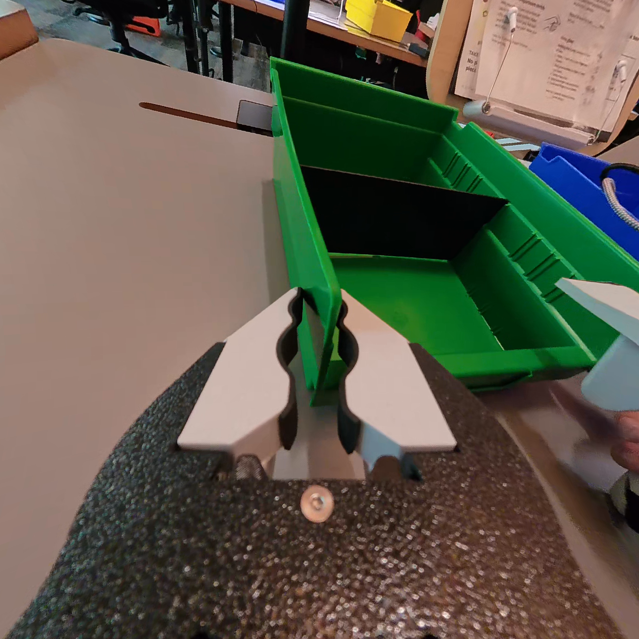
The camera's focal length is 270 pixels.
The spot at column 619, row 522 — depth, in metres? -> 0.175 m
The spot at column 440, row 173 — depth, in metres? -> 0.307 m
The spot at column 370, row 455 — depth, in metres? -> 0.071 m
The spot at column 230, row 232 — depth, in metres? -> 0.247 m
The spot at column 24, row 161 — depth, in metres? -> 0.236 m
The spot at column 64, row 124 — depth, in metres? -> 0.282 m
